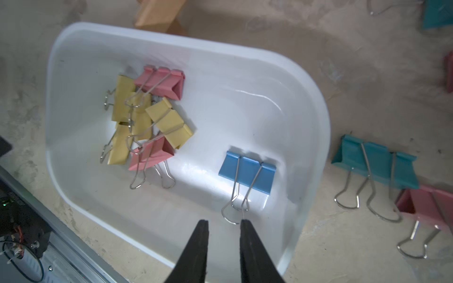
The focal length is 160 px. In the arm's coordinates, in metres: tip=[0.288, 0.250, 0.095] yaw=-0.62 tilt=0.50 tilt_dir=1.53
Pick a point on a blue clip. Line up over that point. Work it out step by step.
Blue clip: at (247, 171)
Spot straight below the gripper: (245, 186)
Offset right in the picture: about 0.004 m
Offset up in the picture: about 0.017 m
Picture right, in the arm's axes = (cos(yaw), sin(yaw)) = (cos(-0.62), sin(-0.62)) = (0.814, -0.581)
Picture up, in the arm's axes = (-sin(yaw), cos(yaw)) = (0.581, 0.814)
Move = offset right * picture right + offset up * picture up = 0.004 * (0.814, -0.581) + 0.017 * (0.581, 0.814) = (0.013, 0.012) m
Goal = tip + move = (0.288, 0.250) + (0.013, 0.012) = (0.301, 0.262) m
Length of the move = sqrt(0.013^2 + 0.012^2) = 0.018 m
Lined up before the move (within 0.02 m)? 0.018 < 0.02, so yes
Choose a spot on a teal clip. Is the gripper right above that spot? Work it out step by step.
Teal clip: at (374, 161)
Spot straight below the gripper: (245, 186)
Offset right in the picture: about 0.104 m
Offset up in the picture: about 0.033 m
Picture right, in the arm's axes = (cos(yaw), sin(yaw)) = (cos(-0.62), sin(-0.62)) = (0.814, -0.581)
Picture up, in the arm's axes = (-sin(yaw), cos(yaw)) = (0.581, 0.814)
Move = offset right * picture right + offset up * picture up = 0.104 * (0.814, -0.581) + 0.033 * (0.581, 0.814) = (0.104, -0.034) m
Goal = tip + move = (0.288, 0.250) + (0.104, -0.034) = (0.392, 0.216) m
Length of the move = sqrt(0.104^2 + (-0.034)^2) = 0.109 m
Lined up (within 0.02 m)? 0.109 >= 0.02, so no
